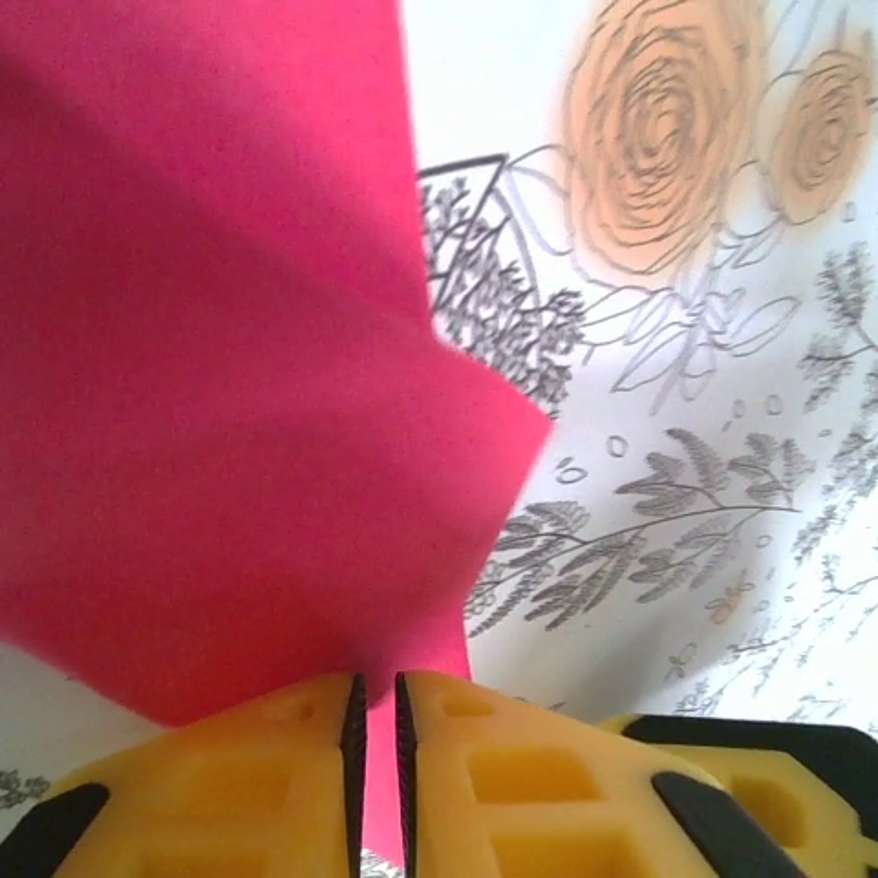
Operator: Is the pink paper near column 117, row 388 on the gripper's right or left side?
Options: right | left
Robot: left
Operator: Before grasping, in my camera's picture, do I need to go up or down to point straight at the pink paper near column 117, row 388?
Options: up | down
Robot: up
